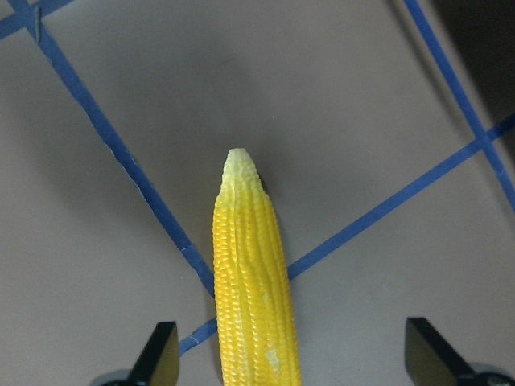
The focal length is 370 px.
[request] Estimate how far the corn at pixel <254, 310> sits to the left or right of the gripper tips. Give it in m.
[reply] Left by 0.016 m
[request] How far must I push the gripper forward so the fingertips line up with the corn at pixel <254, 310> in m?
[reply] Approx. 0.063 m
